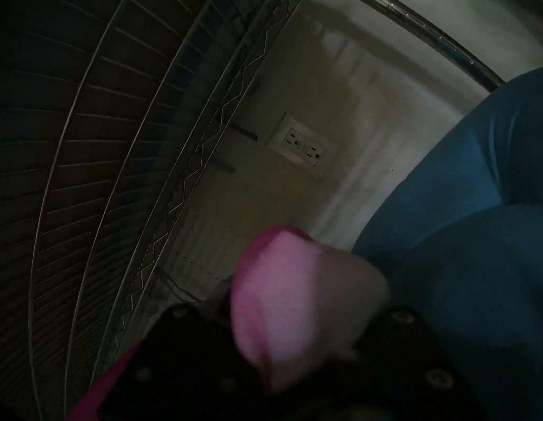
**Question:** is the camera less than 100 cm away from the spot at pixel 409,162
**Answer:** yes

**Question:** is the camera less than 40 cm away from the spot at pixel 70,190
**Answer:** yes

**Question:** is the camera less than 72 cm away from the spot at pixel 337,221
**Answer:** yes

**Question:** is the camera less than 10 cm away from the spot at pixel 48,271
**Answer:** no

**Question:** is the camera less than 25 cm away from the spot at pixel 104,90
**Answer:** yes

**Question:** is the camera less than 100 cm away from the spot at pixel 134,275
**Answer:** yes

